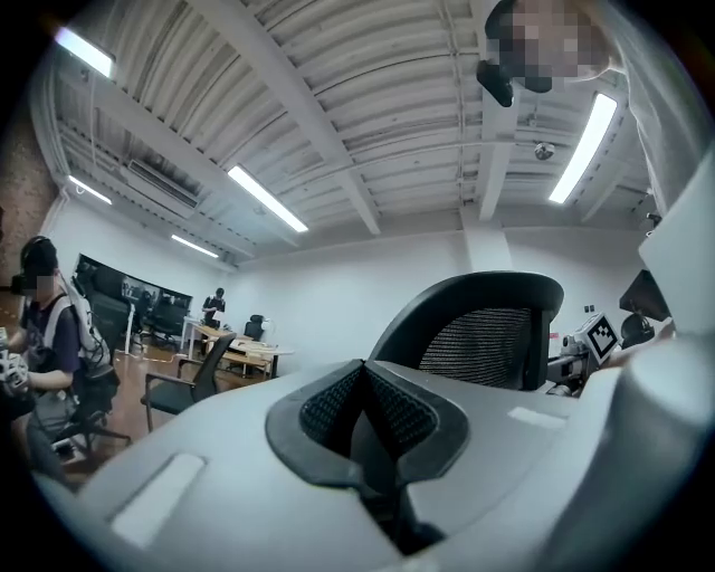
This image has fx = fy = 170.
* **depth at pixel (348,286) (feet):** 8.6
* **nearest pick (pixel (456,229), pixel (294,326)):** pixel (456,229)
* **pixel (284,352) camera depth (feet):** 6.3
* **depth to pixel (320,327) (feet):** 8.5
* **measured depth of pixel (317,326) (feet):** 8.5
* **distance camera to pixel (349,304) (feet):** 8.3
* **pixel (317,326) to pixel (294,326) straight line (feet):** 1.7
